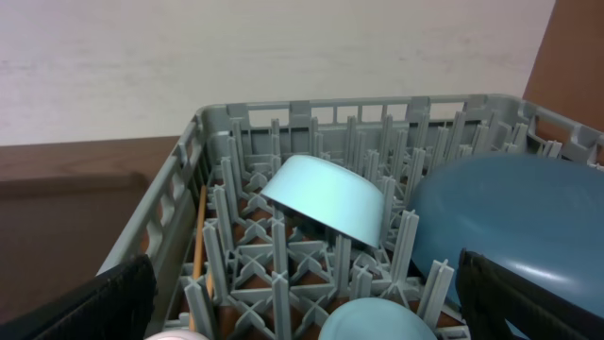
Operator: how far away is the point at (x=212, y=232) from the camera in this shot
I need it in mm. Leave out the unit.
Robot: 233
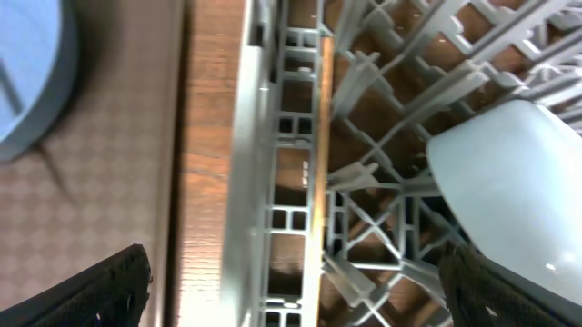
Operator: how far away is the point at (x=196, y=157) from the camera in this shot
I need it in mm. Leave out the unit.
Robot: 224
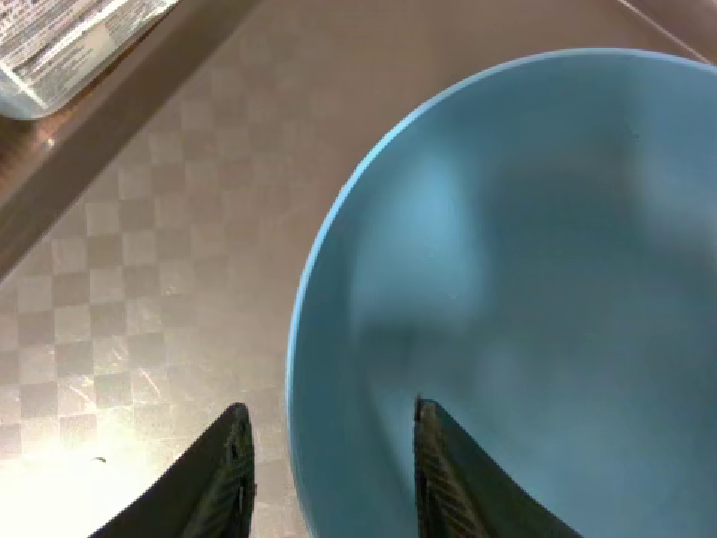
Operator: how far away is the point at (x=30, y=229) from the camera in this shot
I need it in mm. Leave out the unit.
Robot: 166
